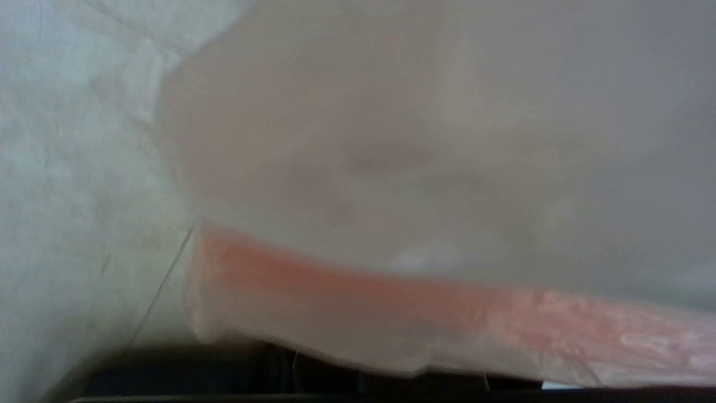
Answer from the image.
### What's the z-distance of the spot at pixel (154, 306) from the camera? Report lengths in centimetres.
It's roughly 46.2 centimetres from the lens.

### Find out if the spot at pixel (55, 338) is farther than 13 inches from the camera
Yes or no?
yes

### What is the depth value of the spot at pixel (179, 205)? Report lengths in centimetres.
Its depth is about 39.2 centimetres.

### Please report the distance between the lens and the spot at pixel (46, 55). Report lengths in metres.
I'd estimate 0.287 metres.

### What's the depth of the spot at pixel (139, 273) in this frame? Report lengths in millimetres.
Maybe 432 millimetres.

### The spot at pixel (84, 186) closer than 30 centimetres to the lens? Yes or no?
no

